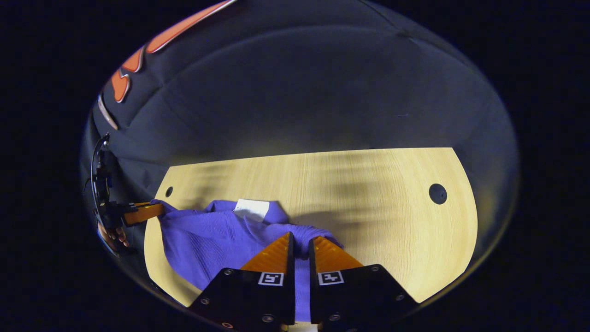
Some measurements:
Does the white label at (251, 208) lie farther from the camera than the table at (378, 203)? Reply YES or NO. YES
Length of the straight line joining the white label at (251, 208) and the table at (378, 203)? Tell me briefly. I'd say 26.3 cm.
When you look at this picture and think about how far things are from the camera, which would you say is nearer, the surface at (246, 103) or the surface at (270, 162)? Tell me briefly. The nearer one is the surface at (246, 103).
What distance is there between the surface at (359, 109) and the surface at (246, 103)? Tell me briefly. The distance is about 18.6 cm.
